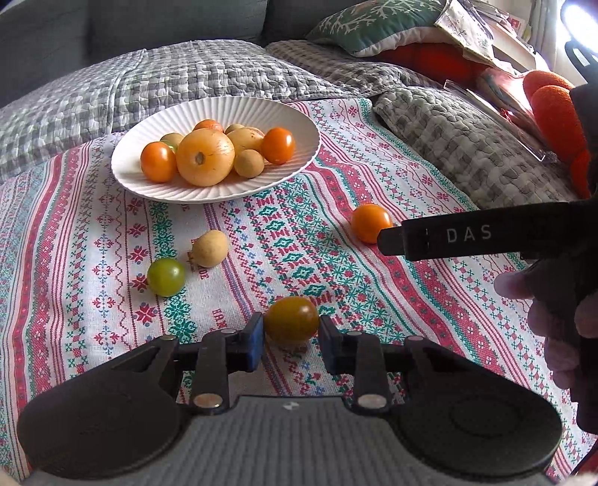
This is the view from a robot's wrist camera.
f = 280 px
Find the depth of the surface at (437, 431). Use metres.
0.045
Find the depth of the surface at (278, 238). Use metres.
0.224
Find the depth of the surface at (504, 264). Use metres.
0.221
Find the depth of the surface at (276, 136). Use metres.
0.230
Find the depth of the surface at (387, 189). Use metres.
0.273
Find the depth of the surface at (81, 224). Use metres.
0.205
